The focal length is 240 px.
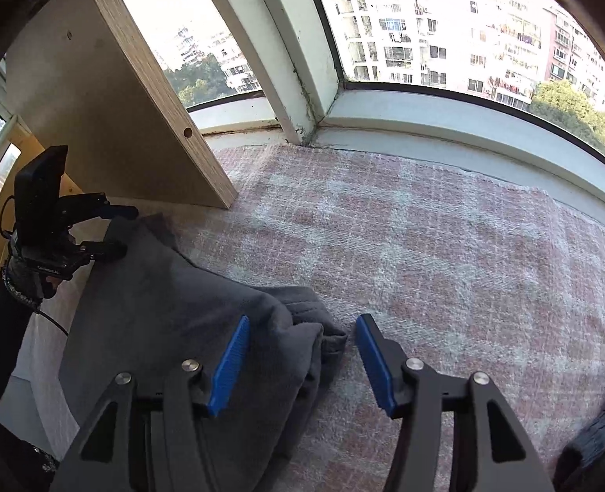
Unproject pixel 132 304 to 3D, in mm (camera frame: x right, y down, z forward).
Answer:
(-162, 54, 181)

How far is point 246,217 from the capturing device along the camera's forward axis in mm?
200

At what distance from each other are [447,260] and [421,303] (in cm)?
3.4

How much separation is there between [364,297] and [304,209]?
0.269ft

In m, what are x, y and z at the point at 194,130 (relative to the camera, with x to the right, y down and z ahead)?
(-0.082, -0.089, 0.154)

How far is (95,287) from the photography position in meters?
0.193

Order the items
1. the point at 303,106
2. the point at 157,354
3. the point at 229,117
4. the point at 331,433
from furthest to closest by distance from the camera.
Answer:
1. the point at 229,117
2. the point at 303,106
3. the point at 157,354
4. the point at 331,433

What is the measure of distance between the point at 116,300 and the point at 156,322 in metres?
0.076

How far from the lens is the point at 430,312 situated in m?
0.126

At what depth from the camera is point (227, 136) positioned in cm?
26.3

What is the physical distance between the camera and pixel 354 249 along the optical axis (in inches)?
6.25

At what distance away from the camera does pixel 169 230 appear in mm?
228

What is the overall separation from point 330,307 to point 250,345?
56 mm

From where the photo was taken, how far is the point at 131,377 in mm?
63

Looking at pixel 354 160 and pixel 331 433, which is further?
pixel 354 160

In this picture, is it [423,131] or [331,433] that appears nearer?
[331,433]

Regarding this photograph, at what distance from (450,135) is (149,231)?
29.8cm

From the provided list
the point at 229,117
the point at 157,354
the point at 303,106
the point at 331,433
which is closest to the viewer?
the point at 331,433

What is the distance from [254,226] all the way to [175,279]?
0.258ft

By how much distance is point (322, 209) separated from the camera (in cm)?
17.9

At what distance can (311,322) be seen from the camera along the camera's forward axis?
0.138 m

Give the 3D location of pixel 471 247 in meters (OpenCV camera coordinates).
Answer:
(0.112, 0.000, 0.130)
